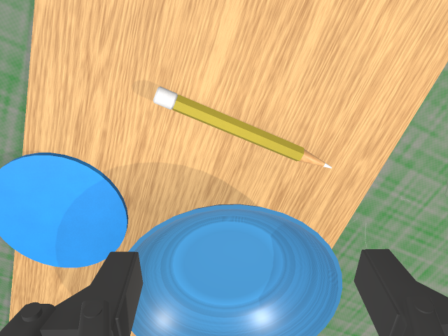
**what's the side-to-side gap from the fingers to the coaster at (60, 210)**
left by 12.4 cm

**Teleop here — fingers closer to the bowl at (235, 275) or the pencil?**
the pencil

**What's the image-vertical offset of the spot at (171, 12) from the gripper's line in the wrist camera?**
up by 6.7 cm

